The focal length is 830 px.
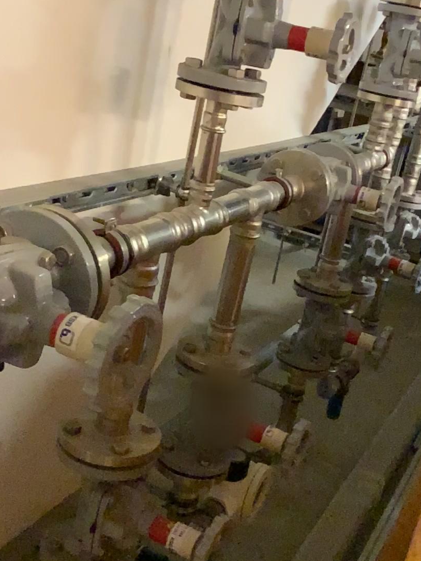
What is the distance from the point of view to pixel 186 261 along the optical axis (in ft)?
6.18

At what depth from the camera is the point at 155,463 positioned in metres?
1.65

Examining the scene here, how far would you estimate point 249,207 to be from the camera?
4.95 ft

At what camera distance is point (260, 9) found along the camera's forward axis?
122 cm

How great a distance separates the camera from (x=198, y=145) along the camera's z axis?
1.56 metres

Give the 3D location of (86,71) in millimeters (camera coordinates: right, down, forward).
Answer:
(-190, -320, 1288)

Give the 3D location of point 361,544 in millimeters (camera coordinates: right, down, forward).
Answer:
(455, 796, 2453)

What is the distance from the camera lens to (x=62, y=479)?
1.60 m

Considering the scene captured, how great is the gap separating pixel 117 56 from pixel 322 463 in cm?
205

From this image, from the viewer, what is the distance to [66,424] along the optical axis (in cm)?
144

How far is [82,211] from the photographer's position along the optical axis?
1.20 m

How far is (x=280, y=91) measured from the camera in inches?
84.0

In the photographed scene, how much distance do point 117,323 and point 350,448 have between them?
2394 millimetres

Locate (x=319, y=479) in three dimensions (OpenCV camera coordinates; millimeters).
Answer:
(390, 713, 2941)
